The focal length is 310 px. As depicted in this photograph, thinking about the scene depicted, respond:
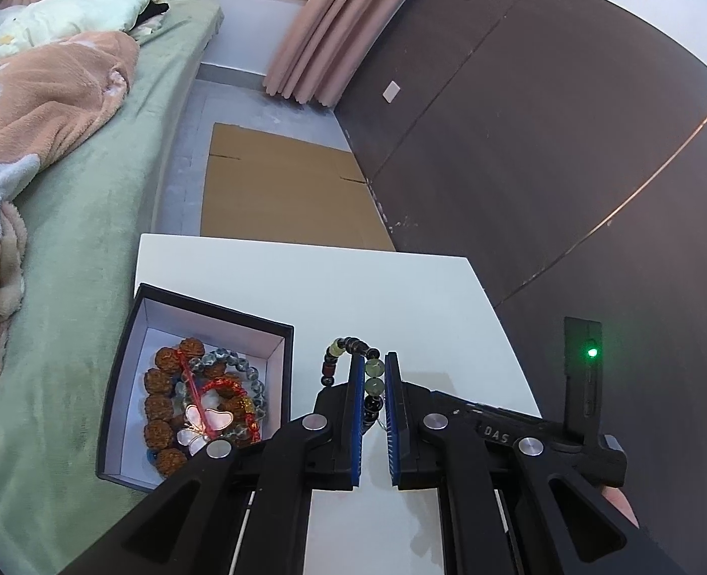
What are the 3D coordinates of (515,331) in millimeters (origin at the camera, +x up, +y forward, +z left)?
(-120, 747, -433)

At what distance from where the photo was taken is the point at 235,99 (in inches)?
49.12

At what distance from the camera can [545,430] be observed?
0.14 meters

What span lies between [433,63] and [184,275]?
1247 millimetres

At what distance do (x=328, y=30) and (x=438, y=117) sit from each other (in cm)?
76.0

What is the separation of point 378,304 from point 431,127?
939 mm

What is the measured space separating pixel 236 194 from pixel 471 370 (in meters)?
0.89

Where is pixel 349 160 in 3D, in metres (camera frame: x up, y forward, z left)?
(0.599, 1.383, 0.022)

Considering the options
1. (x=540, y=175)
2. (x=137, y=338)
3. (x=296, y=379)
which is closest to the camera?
(x=137, y=338)

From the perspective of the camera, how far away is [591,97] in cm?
51.0

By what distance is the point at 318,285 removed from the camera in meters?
0.30

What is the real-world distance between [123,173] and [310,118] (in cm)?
142.2

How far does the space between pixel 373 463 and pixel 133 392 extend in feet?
0.63

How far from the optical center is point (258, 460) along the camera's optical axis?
67 millimetres

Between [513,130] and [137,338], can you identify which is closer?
[137,338]

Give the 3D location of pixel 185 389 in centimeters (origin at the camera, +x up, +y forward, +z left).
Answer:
(-6.5, 16.8, 10.7)

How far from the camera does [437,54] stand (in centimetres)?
95.2

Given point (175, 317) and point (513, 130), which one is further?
point (513, 130)

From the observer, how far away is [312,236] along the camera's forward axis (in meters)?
0.99

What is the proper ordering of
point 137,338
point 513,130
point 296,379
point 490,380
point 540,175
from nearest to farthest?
1. point 137,338
2. point 296,379
3. point 490,380
4. point 540,175
5. point 513,130

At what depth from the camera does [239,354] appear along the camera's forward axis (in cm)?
21.3

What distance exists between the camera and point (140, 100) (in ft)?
1.05
